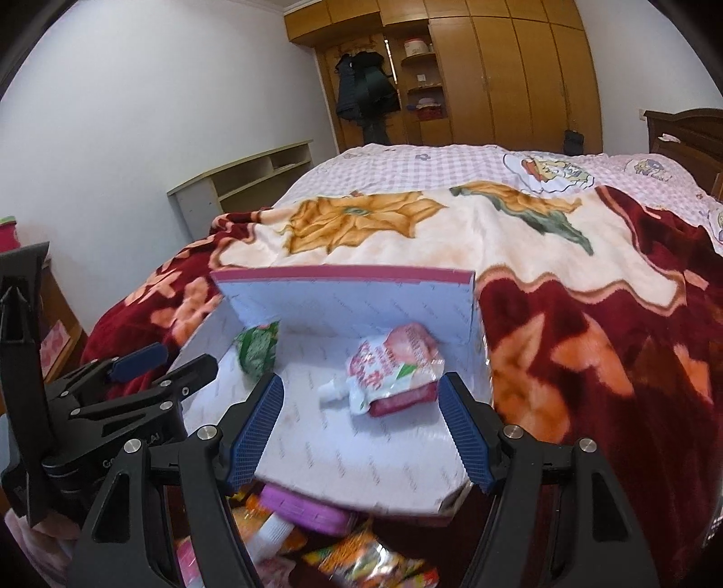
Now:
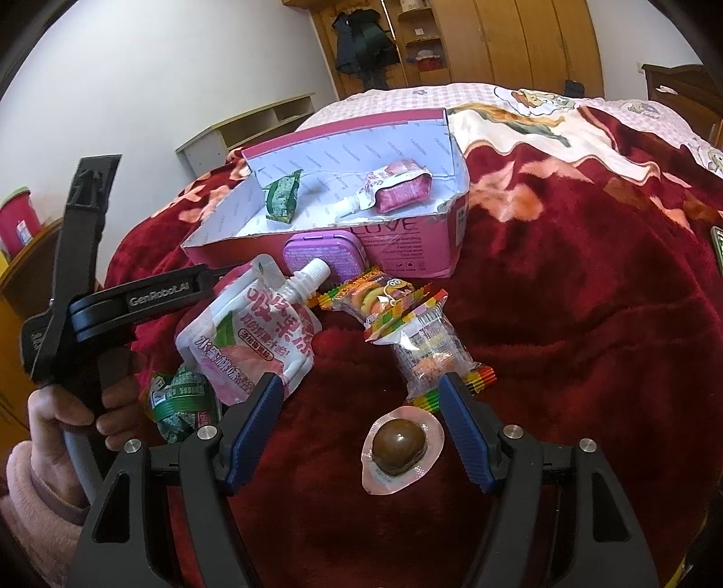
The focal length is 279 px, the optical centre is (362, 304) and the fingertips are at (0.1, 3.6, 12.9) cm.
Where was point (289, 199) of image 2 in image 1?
[266, 361]
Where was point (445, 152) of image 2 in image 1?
[463, 319]
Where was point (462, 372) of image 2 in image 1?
out of view
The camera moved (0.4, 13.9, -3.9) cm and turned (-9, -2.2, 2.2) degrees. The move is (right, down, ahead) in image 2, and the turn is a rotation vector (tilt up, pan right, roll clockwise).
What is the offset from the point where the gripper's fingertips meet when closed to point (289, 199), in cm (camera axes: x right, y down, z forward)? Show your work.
Match in image 1: (266, 361)
Lens distortion: too large to triangulate
Depth ≈ 29.8 cm
Right of the camera ≈ -8.4 cm
Down from the camera ≈ -12.1 cm
Offset = (right, down, depth) − fingertips = (-8.4, -12.1, 29.8) − (0.1, 3.6, 12.9) = (-8.5, -15.7, 16.9) cm
If I closed now, would that point be between the fingertips? no
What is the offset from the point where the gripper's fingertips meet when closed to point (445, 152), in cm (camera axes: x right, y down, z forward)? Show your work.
Match in image 1: (463, 319)
Lens distortion: too large to triangulate
Depth ≈ 25.9 cm
Right of the camera ≈ 8.9 cm
Down from the camera ≈ -16.5 cm
Offset = (right, down, depth) − fingertips = (8.9, -16.5, 25.9) − (0.1, 3.6, 12.9) = (8.8, -20.1, 13.0) cm
If I closed now, would that point be between the fingertips? no
